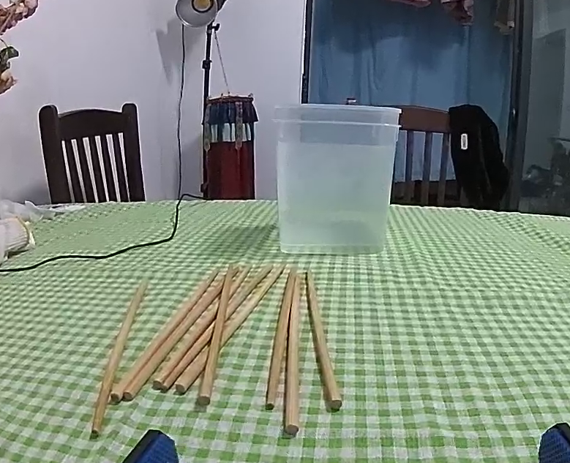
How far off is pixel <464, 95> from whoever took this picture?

About 307.3cm

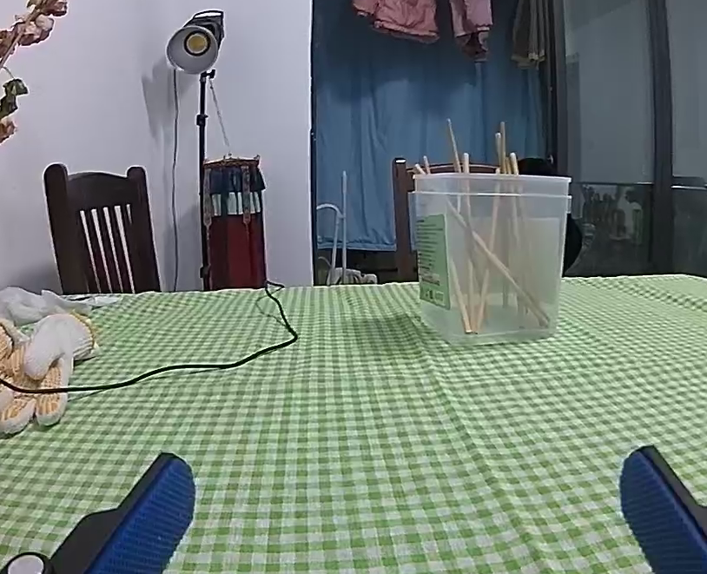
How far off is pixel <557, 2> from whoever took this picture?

About 212.5cm

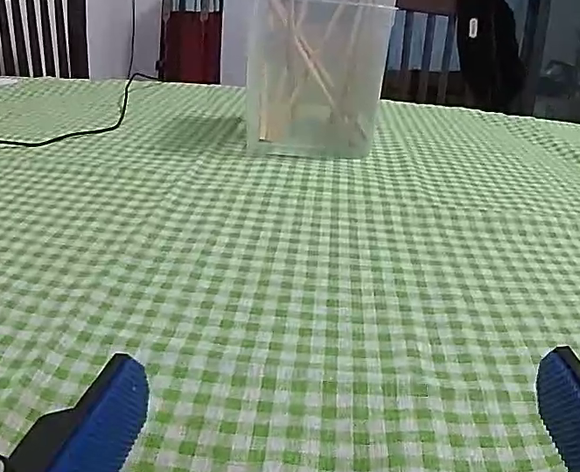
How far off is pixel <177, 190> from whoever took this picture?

About 42.9cm

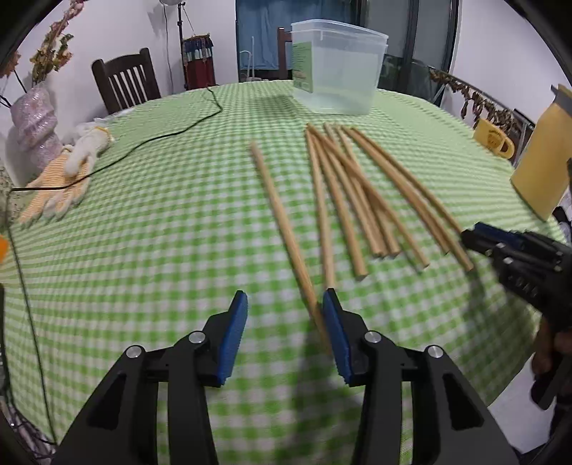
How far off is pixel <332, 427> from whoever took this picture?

About 8.2cm

